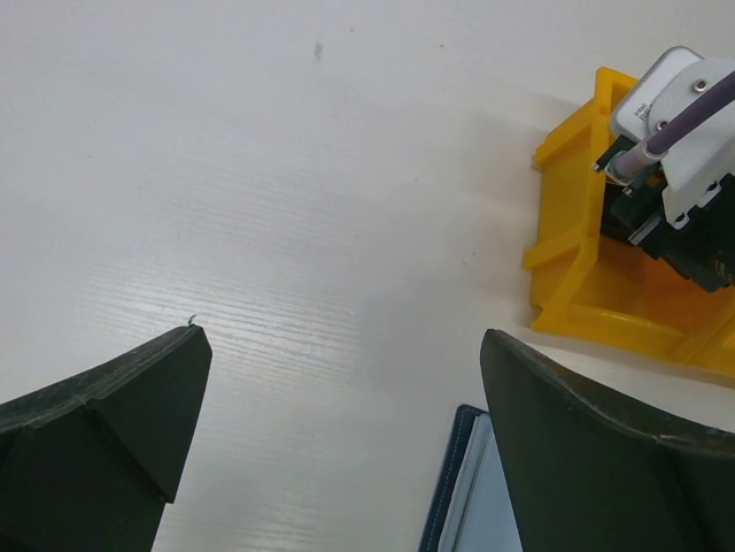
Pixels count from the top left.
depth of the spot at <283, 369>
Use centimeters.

31.9 centimeters

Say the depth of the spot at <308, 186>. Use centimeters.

35.3 centimeters

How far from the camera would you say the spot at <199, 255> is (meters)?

0.323 meters

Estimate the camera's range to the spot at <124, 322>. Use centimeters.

30.3 centimeters

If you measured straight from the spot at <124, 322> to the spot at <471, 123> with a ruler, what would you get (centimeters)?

29.3 centimeters

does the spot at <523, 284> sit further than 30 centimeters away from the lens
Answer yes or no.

yes

